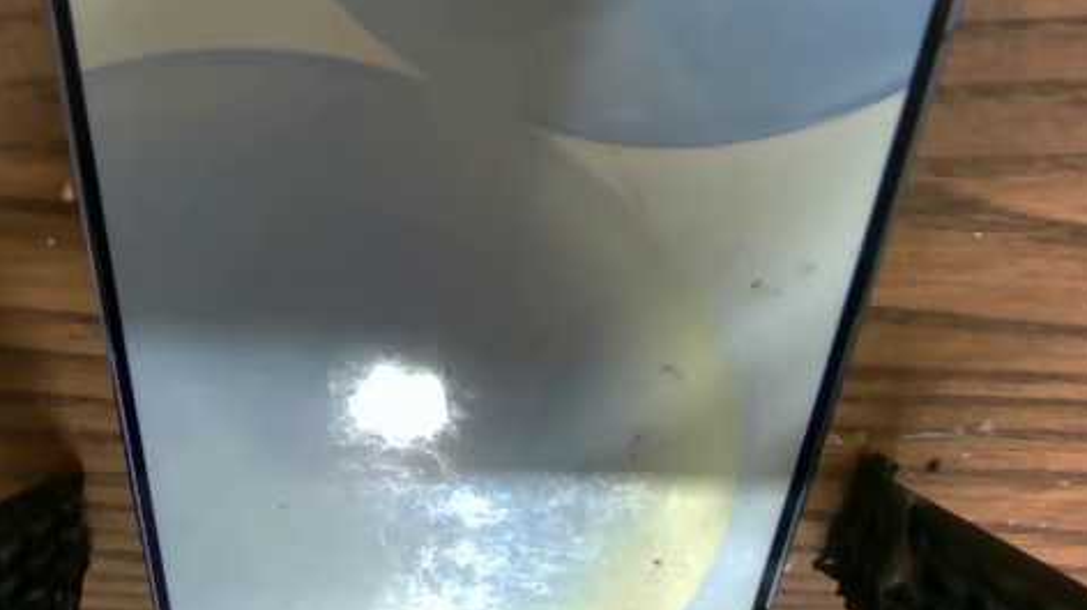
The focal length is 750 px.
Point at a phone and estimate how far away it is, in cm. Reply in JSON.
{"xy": [496, 97], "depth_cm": 7.0}
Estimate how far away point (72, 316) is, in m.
0.083
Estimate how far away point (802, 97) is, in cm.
7.1
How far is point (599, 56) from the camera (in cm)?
6.9
